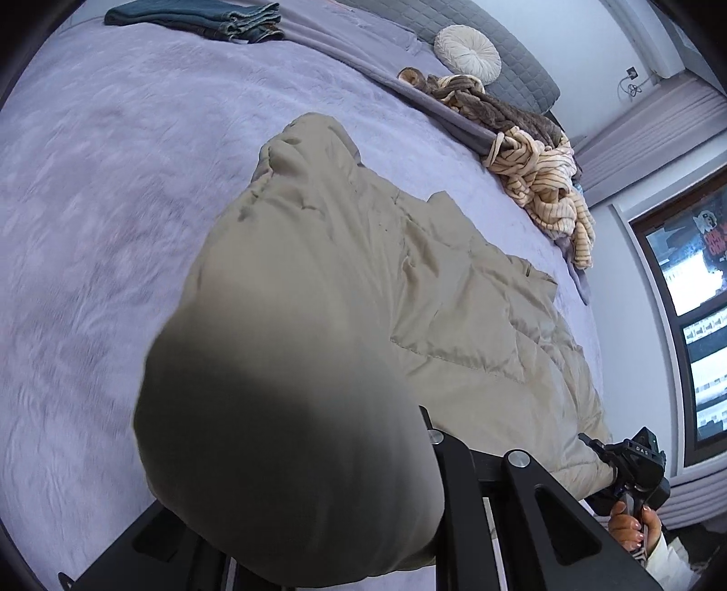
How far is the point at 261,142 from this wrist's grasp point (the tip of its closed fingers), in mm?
263

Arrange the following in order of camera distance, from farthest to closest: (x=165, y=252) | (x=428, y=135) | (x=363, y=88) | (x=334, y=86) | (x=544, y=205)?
(x=544, y=205), (x=428, y=135), (x=363, y=88), (x=334, y=86), (x=165, y=252)

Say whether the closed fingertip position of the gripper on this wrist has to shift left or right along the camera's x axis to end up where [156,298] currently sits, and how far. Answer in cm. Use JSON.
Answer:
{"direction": "left", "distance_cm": 14.7}

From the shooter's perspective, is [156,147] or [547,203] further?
[547,203]

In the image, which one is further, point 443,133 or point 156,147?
point 443,133

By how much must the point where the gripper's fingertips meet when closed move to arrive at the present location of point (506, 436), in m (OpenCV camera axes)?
(0.111, 0.064, 0.054)

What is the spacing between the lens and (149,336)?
0.146m

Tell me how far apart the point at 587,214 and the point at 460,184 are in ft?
1.962

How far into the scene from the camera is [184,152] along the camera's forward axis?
0.192 meters

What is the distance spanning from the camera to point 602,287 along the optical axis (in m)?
1.073

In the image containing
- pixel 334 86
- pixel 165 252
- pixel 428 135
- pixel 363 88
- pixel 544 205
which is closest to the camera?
pixel 165 252

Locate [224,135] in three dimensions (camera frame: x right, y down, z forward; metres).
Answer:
(-0.145, -0.180, 0.220)

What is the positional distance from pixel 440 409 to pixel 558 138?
0.880m

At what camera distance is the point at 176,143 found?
0.620ft

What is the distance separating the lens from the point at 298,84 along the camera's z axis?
32.4cm

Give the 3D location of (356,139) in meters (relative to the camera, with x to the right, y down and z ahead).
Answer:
(-0.014, -0.243, 0.346)

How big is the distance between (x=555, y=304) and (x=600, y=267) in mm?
1048

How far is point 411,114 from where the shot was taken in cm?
50.7

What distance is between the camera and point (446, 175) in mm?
441

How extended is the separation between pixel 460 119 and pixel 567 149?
0.391 metres

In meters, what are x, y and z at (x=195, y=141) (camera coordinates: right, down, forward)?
(-0.168, -0.167, 0.200)

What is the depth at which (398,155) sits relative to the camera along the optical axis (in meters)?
0.384

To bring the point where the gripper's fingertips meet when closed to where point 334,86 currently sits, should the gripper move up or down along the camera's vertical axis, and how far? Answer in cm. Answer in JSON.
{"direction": "up", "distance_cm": 43.3}

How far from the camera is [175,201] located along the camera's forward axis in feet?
0.597

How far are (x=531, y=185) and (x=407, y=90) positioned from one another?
42.5 cm

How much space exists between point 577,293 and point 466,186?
0.541 m

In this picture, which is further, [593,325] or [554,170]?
[593,325]
